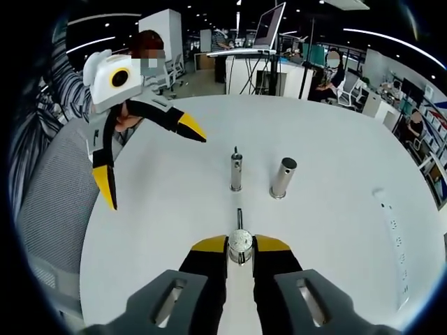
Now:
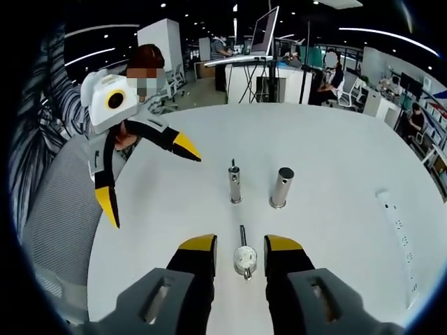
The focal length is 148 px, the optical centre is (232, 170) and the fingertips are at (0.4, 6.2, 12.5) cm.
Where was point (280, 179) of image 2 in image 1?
[283, 169]
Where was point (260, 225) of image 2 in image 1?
[259, 214]
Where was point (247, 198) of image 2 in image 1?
[247, 187]
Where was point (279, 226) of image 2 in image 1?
[278, 217]
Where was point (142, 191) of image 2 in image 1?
[140, 174]
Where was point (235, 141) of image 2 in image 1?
[237, 129]
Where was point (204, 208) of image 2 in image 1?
[204, 195]
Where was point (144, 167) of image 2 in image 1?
[145, 150]
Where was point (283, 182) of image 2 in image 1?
[286, 172]
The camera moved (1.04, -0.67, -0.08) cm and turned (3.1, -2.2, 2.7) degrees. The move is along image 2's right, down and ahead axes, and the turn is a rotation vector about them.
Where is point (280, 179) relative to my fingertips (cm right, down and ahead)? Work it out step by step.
In image 1: (283, 169)
Lens distortion: small
Corrected for the turn = (283, 169) rotated by (-3.1, 2.2, -2.7) degrees = (290, 174)
Parallax in x = 290 - 280 = 10 px
Pixels from centre = 290 - 232 = 58 px
Depth = (focal length * move right - pixels from centre * move ahead) / parallax = (148 * 1.04 - 58 * (-0.08)) / 10 = (153.92 - (-4.64)) / 10 = 158.56 / 10 = 15.9 cm
Right of the camera = (x - centre x) * depth / focal length = (280 - 232) * 15.9 / 148 = 5.2 cm
Down from the camera = (y - centre y) * depth / focal length = (179 - 170) * 15.9 / 148 = 1.0 cm
Offset = (right, down, depth) - fingertips = (5.2, 1.0, 15.9) - (0.4, 6.2, 12.5) = (4.8, -5.2, 3.4) cm
Between the fingers? no
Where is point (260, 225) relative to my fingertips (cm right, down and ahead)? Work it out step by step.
In image 1: (259, 214)
Lens distortion: small
Corrected for the turn = (259, 214) rotated by (-3.1, 2.2, -2.7) degrees = (268, 222)
Parallax in x = 268 - 260 = 8 px, too small to triangulate
Depth ~ 18.8 cm
Right of the camera ~ 3.8 cm
Down from the camera ~ 7.5 cm
Offset = (right, down, depth) - fingertips = (3.8, 7.5, 18.8) - (0.4, 6.2, 12.5) = (3.4, 1.3, 6.3) cm
Between the fingers? no
